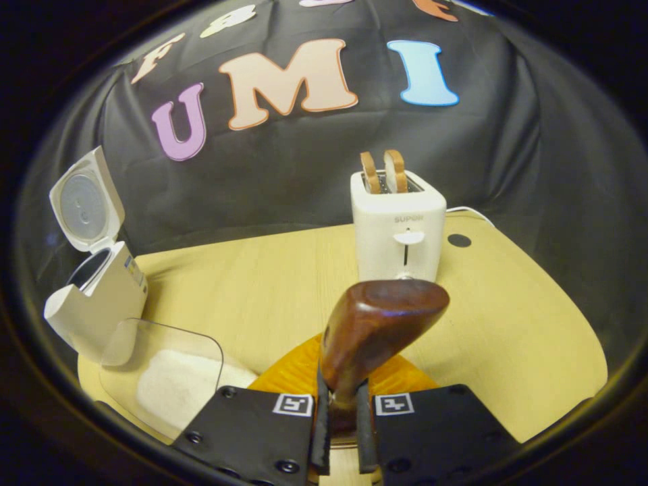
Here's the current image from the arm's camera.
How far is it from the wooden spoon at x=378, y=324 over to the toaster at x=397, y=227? 8.6 inches
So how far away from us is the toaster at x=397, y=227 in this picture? 10.1 inches
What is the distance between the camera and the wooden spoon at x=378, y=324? 2.3 inches
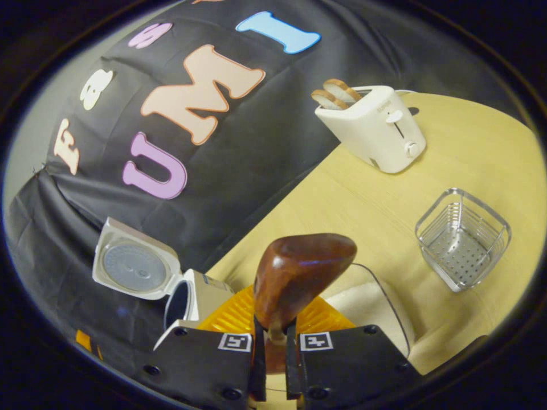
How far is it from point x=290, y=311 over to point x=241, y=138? 25.4 inches
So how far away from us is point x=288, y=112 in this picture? 22.6 inches
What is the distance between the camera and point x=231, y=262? 24.4 inches
